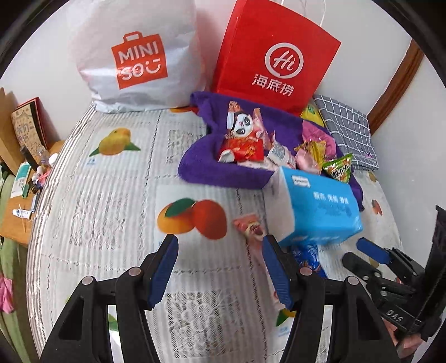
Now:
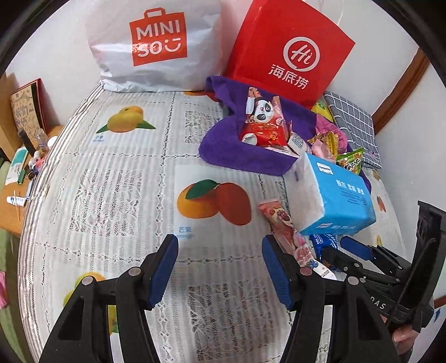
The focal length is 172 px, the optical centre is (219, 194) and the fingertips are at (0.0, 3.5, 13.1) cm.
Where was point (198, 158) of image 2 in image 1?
[178, 177]
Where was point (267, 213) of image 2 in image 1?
[241, 228]
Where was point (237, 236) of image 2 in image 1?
[212, 249]
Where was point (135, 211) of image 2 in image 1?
[122, 228]
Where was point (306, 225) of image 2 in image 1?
[281, 238]
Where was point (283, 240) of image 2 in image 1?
[258, 253]
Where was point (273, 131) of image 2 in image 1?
[251, 146]
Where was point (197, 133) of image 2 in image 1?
[179, 152]
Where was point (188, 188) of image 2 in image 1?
[167, 207]
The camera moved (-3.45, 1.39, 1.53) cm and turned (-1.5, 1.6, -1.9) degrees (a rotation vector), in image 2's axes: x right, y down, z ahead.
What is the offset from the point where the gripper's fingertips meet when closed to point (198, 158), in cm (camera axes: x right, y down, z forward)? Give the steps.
Same point in image 1: (178, 177)
Lens distortion: small
With the camera's turn undone = (178, 177) rotated by (1.5, -1.6, 1.9) degrees = (173, 171)
Parallax in x = 173 - 198 = -25 px
Pixels from centre = 173 - 219 = -46 px
Depth = (focal length × move right - pixels from centre × move ahead) / parallax = (172 × (-3.45) - (-46) × 1.53) / (-25) = (-593.4 - (-70.38)) / (-25) = -523.02 / (-25) = 20.9 cm
Right of the camera = (x - centre x) × depth / focal length = (198 - 219) × 20.9 / 172 = -2.6 cm
Down from the camera = (y - centre y) × depth / focal length = (158 - 194) × 20.9 / 172 = -4.4 cm
Offset = (right, down, depth) - fingertips = (-2.6, -4.4, 20.9) - (0.0, 3.5, 13.1) = (-2.6, -7.9, 7.8) cm
Between the fingers? no
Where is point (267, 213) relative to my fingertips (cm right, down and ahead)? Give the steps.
Same point in image 1: (241, 228)
Lens distortion: small
With the camera's turn undone = (241, 228) rotated by (1.5, -1.6, 1.9) degrees = (235, 224)
Parallax in x = 235 - 267 = -32 px
Pixels from centre = 235 - 219 = 16 px
Depth = (focal length × move right - pixels from centre × move ahead) / parallax = (172 × (-3.45) - 16 × 1.53) / (-32) = (-593.4 - 24.48) / (-32) = -617.88 / (-32) = 19.3 cm
Right of the camera ≈ 5.6 cm
Down from the camera ≈ 2.3 cm
Offset = (right, down, depth) - fingertips = (5.6, 2.3, 19.3) - (0.0, 3.5, 13.1) = (5.6, -1.2, 6.2) cm
Between the fingers? no
